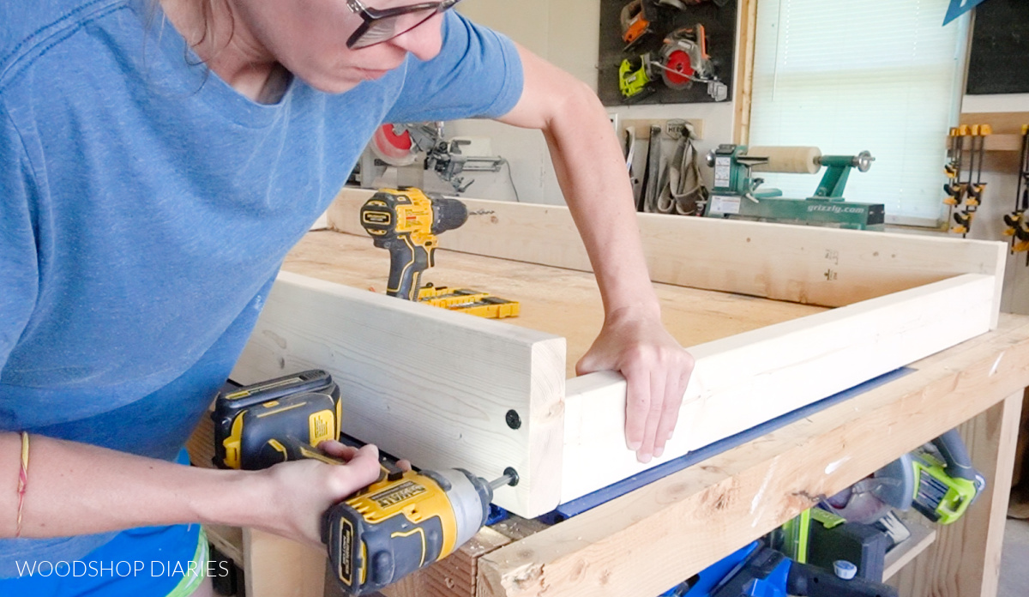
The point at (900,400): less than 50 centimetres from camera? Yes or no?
No.
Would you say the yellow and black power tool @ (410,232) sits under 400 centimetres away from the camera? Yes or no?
Yes.
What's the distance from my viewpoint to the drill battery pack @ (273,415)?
Roughly 98.2 centimetres.
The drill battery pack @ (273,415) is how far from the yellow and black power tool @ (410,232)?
Roughly 62.5 centimetres.
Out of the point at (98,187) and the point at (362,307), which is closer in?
The point at (98,187).
